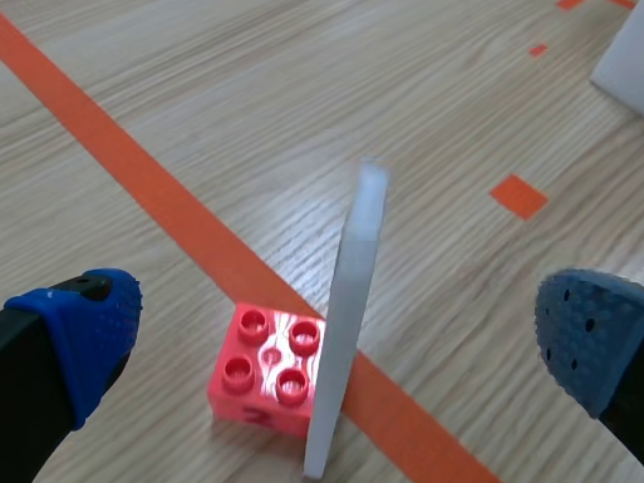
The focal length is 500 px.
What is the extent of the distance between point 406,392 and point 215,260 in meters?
0.085

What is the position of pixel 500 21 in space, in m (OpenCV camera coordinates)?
(0.107, -0.132, 0.309)

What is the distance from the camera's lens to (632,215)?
21.7 centimetres

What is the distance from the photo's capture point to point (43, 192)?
205mm

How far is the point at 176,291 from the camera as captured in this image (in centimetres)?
17.9

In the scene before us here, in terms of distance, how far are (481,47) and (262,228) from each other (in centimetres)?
18.0

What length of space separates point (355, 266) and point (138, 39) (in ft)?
0.829

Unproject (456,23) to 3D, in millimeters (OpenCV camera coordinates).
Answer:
(80, -130, 305)

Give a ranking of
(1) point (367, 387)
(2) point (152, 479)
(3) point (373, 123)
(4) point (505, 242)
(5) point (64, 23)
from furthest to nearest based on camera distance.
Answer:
(5) point (64, 23) → (3) point (373, 123) → (4) point (505, 242) → (1) point (367, 387) → (2) point (152, 479)

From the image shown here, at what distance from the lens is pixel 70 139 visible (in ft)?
0.737

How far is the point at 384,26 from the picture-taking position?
29.8 cm

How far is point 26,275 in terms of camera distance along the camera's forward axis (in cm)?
17.9

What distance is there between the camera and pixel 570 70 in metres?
0.281

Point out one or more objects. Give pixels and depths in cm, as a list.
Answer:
- card (344,325): 8.6 cm
- red brick (268,368): 14.1 cm

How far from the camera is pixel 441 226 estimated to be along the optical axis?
0.676ft

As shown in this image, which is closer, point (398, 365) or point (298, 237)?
point (398, 365)

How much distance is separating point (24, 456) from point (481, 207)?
0.187 meters
